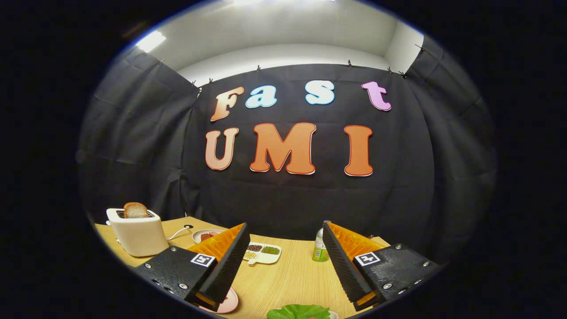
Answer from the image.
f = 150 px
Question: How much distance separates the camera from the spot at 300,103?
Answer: Approx. 83.3 cm.

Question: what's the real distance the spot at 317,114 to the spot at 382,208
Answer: Approx. 72.6 cm.

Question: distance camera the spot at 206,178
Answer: Approx. 96.0 cm.

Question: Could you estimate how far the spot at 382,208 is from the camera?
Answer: Approx. 64.9 cm.

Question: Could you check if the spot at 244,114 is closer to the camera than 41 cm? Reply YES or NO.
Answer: NO.

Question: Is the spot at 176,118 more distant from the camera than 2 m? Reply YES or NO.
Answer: NO.

